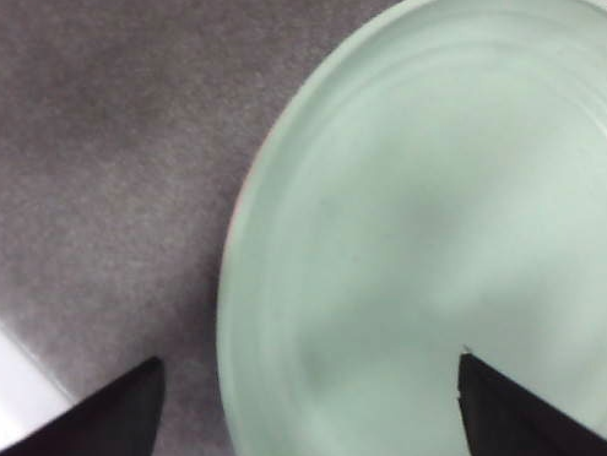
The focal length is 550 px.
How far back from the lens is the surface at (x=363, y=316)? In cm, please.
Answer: 19.4
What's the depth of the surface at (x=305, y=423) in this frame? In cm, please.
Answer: 18.3
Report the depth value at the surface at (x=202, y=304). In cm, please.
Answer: 18.6
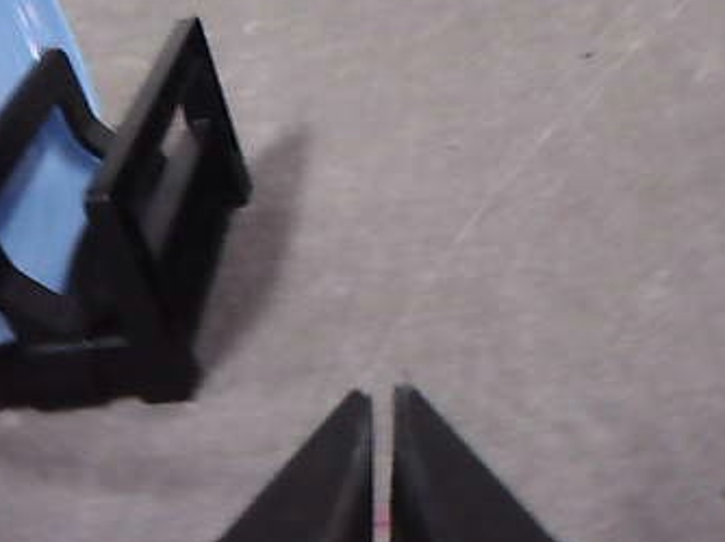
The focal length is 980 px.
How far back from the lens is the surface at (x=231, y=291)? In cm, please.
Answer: 35.3
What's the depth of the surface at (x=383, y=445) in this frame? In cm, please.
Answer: 28.3
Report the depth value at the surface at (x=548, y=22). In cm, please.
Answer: 47.5
